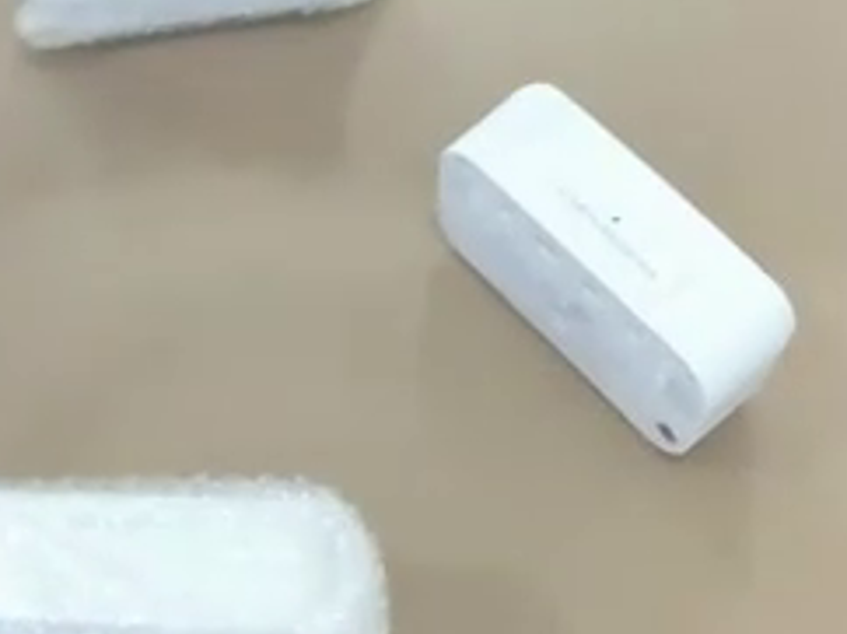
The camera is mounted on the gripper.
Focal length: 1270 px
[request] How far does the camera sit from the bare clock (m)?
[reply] 0.416 m.
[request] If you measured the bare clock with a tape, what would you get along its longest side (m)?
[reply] 0.135 m.
